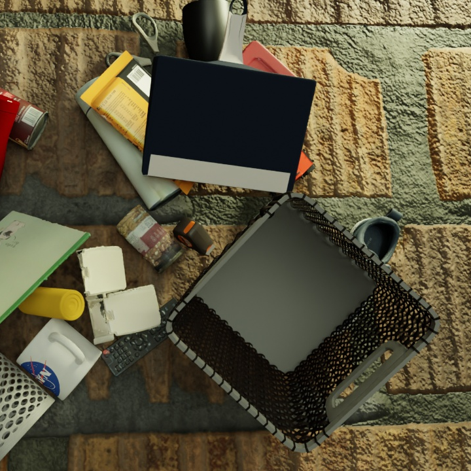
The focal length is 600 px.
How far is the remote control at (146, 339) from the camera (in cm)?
95.5
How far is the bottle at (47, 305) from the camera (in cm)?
88.8
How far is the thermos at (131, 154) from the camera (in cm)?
98.3
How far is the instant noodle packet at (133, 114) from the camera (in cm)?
96.8
